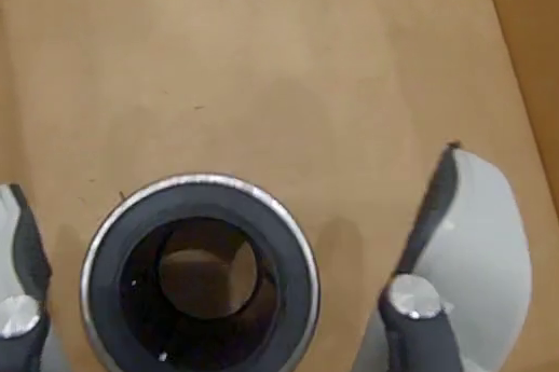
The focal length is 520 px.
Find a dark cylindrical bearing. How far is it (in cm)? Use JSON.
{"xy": [196, 278], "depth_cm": 17.6}
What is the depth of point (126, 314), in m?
0.11
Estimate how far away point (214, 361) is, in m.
0.11
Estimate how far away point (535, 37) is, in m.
0.17
